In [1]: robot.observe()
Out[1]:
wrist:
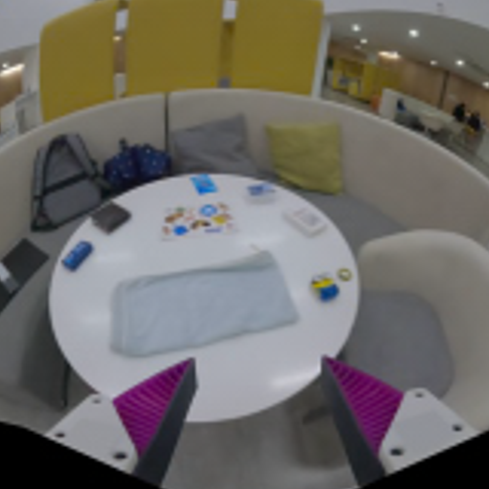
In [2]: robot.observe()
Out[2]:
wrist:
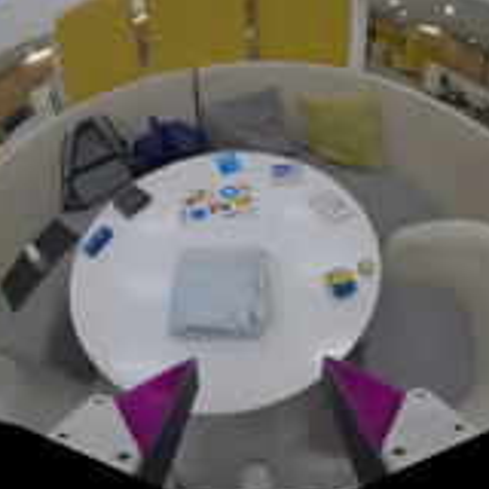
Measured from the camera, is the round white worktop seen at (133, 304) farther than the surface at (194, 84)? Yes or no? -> No
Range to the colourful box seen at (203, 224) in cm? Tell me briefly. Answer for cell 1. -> Around 75.6 centimeters.
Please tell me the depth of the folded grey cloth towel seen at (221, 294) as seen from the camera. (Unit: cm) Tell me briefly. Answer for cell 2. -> 51.3 centimeters from the camera.
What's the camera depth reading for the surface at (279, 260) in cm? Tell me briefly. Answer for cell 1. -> About 66.2 centimeters from the camera.
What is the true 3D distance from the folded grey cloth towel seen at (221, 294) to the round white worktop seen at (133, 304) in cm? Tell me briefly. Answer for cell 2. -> Looks like 21.4 centimeters.
